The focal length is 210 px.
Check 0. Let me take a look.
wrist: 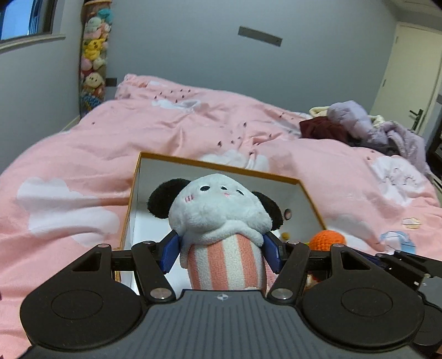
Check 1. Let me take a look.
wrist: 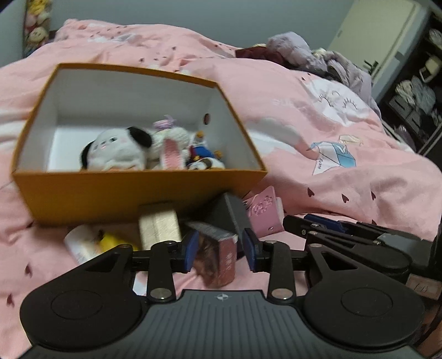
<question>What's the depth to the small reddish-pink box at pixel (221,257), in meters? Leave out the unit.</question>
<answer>0.206</answer>
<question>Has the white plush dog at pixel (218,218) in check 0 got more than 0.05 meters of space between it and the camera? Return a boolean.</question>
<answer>True</answer>
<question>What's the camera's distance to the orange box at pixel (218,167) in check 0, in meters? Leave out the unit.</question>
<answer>0.333</answer>
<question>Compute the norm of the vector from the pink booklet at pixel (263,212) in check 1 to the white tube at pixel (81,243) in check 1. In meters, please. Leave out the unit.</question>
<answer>0.238</answer>
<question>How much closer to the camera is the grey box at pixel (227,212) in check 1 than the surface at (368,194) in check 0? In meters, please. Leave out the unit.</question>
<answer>0.111</answer>
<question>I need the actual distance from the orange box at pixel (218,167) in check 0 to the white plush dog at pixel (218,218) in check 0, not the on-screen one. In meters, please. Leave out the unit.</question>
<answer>0.210</answer>
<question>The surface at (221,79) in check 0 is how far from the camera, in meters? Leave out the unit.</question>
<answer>1.771</answer>
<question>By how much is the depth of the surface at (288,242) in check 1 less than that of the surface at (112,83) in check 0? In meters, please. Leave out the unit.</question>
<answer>1.384</answer>
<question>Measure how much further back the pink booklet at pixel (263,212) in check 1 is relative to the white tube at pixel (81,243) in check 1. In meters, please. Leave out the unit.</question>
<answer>0.086</answer>
